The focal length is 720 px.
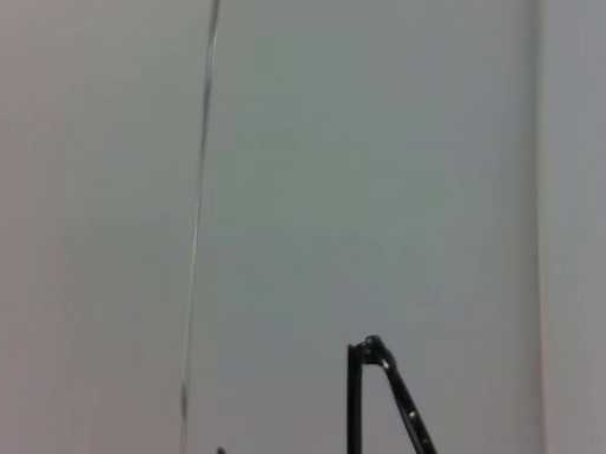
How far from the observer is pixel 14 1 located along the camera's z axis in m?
0.585

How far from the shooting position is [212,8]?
62.2 cm

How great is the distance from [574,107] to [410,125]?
14.4 cm

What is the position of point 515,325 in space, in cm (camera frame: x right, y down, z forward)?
(19.4, 9.0, 66.3)

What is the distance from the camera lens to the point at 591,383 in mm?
606

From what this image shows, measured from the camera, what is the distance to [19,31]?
584mm

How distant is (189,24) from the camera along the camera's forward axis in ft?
2.029

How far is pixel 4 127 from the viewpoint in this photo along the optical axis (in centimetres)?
57.4

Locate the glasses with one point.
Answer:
(413, 414)

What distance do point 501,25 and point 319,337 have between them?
340 mm

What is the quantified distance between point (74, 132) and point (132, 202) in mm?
73

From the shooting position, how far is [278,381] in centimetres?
60.8

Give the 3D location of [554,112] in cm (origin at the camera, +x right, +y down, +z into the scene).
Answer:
(22.9, -10.5, 65.7)

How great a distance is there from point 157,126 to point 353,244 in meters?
0.199

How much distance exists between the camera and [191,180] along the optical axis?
60.6 cm
